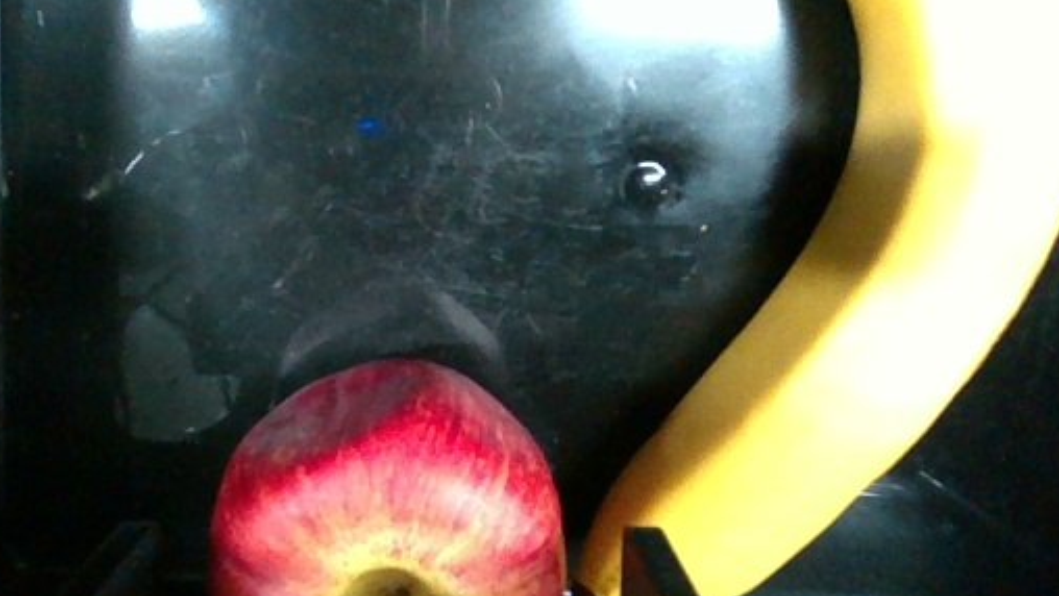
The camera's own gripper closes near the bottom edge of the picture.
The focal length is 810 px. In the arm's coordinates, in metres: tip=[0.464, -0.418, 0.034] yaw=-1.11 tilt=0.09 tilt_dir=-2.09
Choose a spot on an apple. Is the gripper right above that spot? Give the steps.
Apple: at (388, 561)
Where the gripper would land: (391, 574)
Error right in the picture ~ 0.000 m
Error up in the picture ~ 0.018 m
Picture right, in the arm's axes = (cos(yaw), sin(yaw)) = (cos(-1.11), sin(-1.11)) = (0.445, -0.896)
Picture up, in the arm's axes = (-sin(yaw), cos(yaw)) = (0.896, 0.445)
Move = error right * picture right + error up * picture up = 0.000 * (0.445, -0.896) + 0.018 * (0.896, 0.445) = (0.016, 0.008) m
Target = tip + move = (0.464, -0.418) + (0.016, 0.008) = (0.480, -0.410) m
Length of the move = sqrt(0.016**2 + 0.008**2) = 0.018 m
Lined up (within 0.02 m)? 0.018 < 0.02, so yes
